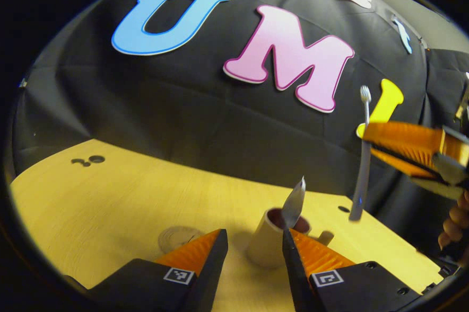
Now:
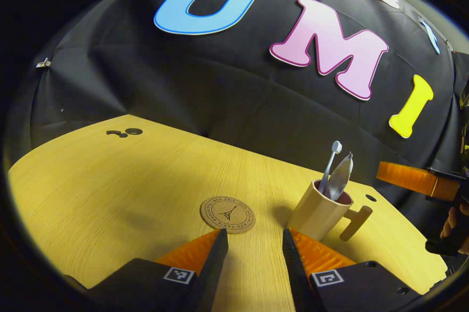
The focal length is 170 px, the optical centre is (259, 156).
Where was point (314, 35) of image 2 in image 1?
[272, 46]
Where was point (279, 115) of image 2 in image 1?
[238, 135]
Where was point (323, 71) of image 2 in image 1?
[281, 85]
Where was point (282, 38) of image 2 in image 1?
[237, 53]
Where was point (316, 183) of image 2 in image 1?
[271, 212]
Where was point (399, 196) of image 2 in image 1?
[375, 203]
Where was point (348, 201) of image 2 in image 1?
[306, 228]
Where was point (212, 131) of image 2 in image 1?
[173, 155]
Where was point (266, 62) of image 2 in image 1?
[220, 81]
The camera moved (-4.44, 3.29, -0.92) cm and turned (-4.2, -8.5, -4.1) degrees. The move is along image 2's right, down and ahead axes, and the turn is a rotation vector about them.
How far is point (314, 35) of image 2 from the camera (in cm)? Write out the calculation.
In image 1: (272, 46)
Lens distortion: too large to triangulate
Depth by eye ≈ 34.4 cm
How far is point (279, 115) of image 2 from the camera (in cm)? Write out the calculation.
In image 1: (238, 135)
Lens distortion: too large to triangulate
Depth by eye ≈ 50.6 cm
